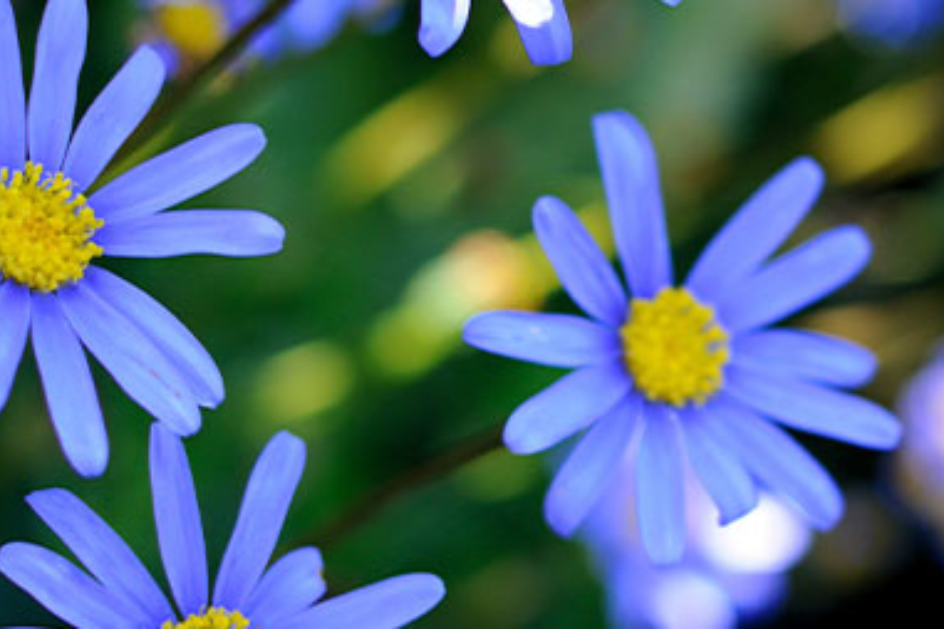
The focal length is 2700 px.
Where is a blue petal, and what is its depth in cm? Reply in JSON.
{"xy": [194, 234], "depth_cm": 18.6}
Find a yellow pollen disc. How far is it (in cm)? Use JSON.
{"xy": [38, 229], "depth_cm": 18.4}
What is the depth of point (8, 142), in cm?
18.5
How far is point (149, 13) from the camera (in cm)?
25.1
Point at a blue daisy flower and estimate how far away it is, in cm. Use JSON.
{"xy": [687, 355], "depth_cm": 21.0}
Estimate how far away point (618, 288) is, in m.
0.210
